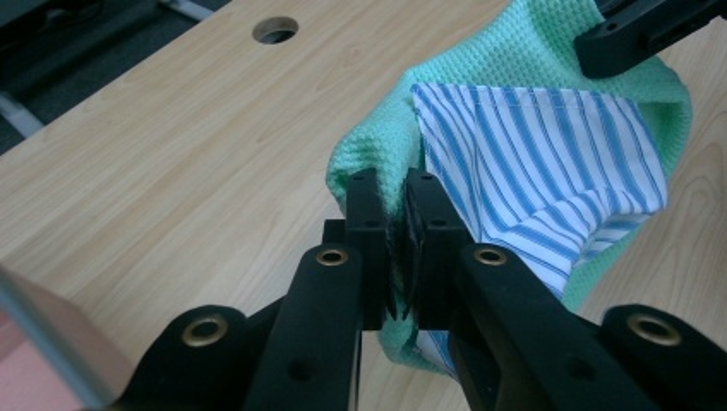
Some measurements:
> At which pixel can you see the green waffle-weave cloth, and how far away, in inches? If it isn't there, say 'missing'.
[549, 59], 5.7 inches
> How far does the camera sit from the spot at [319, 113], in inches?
12.8 inches
